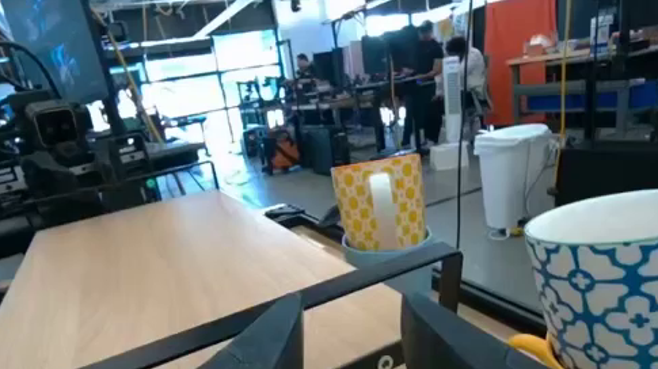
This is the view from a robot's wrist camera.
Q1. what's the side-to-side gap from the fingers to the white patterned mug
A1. My estimate is 11.4 centimetres to the right.

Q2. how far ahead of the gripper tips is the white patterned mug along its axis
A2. It's 5.8 centimetres.

